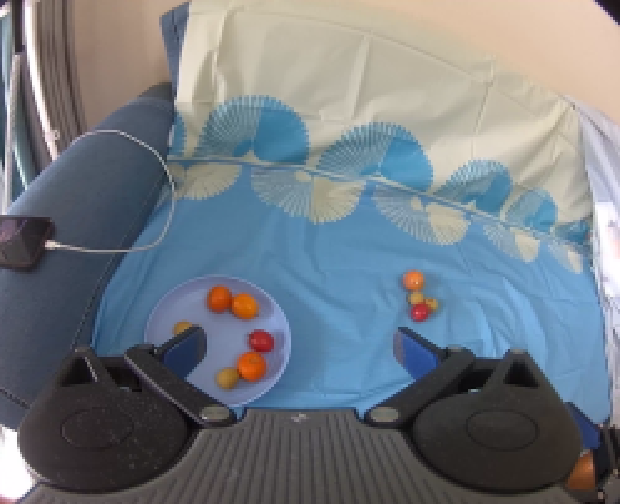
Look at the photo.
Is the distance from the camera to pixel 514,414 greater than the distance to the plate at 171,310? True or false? False
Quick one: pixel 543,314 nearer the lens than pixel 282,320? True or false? False
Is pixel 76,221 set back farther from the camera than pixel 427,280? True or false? False
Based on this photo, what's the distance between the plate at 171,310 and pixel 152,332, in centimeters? About 4.5 centimeters
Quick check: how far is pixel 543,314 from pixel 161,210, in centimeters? About 83.9 centimeters
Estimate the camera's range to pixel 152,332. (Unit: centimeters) About 33.1 centimeters
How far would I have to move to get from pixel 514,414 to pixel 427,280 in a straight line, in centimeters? About 47.7 centimeters
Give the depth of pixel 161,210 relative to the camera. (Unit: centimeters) About 50.0 centimeters
